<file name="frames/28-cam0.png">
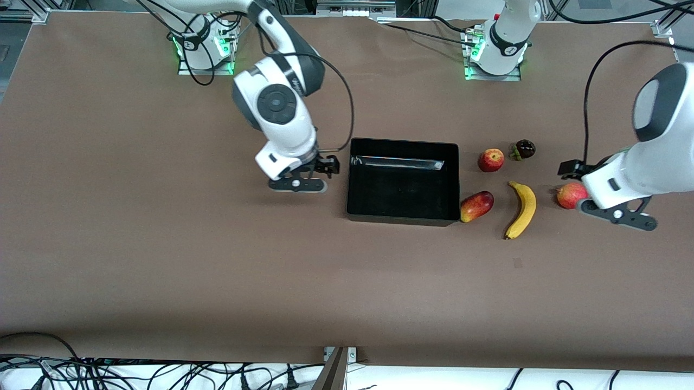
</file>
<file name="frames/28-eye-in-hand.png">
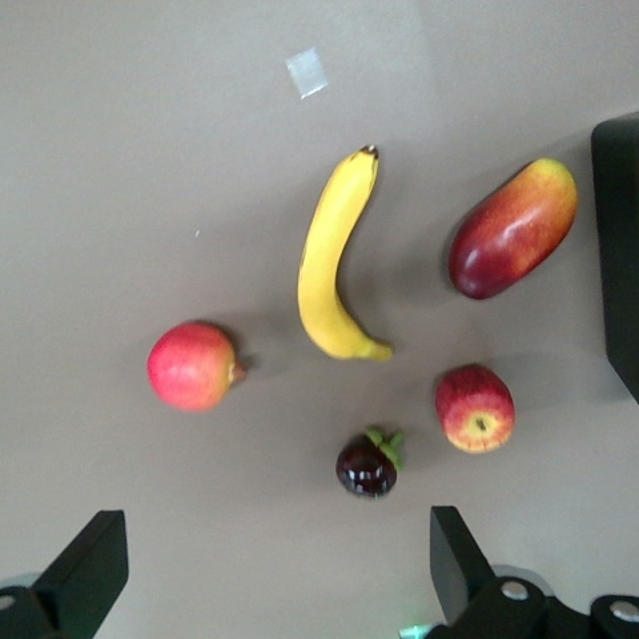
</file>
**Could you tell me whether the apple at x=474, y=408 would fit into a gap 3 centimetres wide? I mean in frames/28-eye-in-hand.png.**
no

